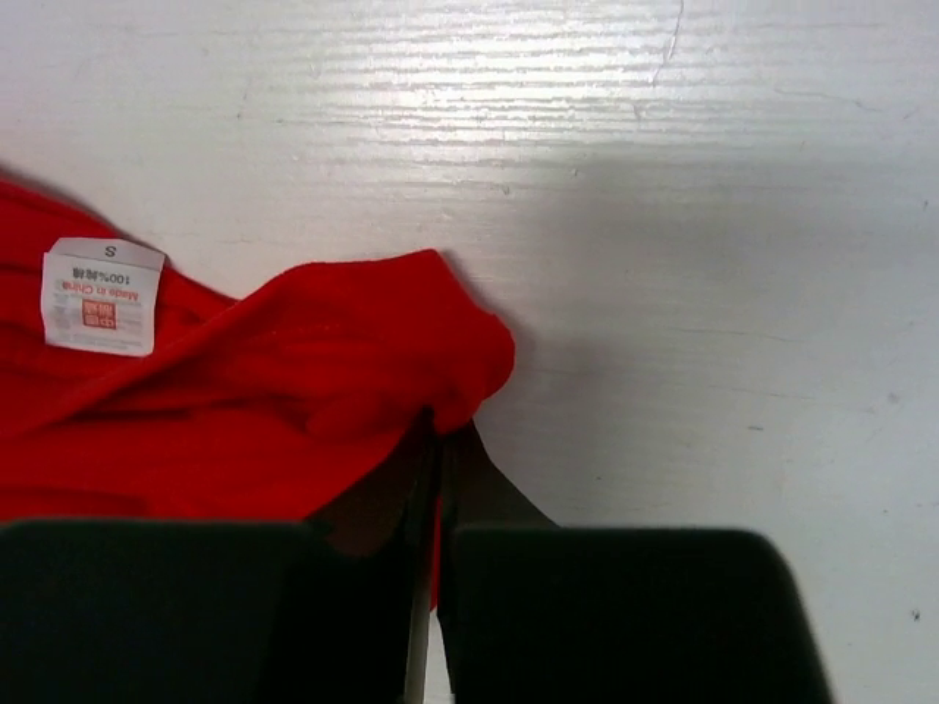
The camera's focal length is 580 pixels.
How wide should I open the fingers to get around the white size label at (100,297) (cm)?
It's about 2.7 centimetres across.

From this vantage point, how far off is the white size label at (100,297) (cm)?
The white size label at (100,297) sits about 14.0 centimetres away.

